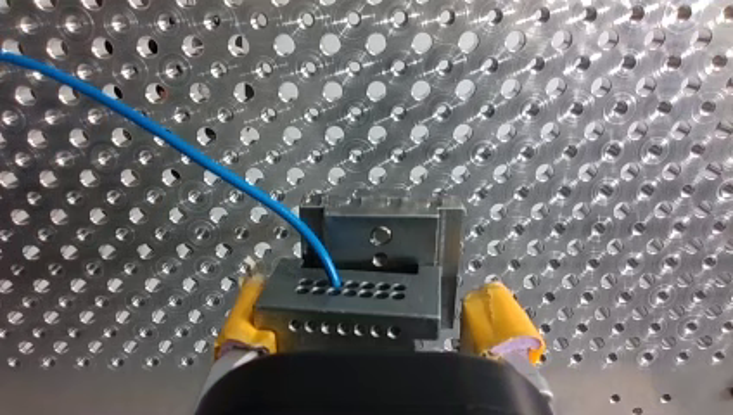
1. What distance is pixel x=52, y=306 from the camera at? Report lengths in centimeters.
28.4
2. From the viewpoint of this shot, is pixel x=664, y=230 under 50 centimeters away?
Yes
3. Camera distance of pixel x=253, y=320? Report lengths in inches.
4.7
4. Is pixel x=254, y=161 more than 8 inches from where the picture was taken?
Yes
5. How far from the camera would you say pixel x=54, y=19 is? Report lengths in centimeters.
22.5
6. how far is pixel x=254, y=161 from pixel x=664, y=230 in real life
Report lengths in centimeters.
20.7
